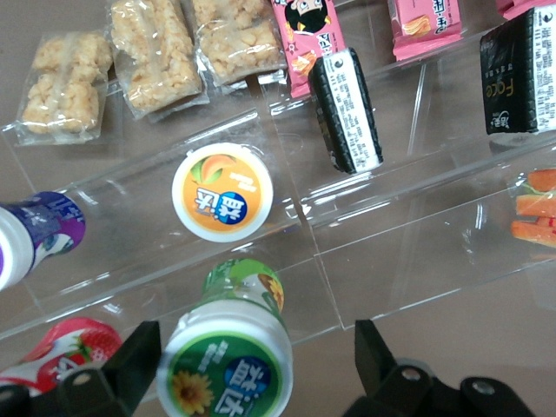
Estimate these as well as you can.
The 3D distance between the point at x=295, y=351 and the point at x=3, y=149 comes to 37.7 centimeters.
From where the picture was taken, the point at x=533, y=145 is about 21.4 centimeters away.
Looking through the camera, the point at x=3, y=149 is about 33.9 centimeters away.
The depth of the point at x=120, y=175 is 34.4 centimeters.
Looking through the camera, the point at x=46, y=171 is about 34.2 centimeters away.
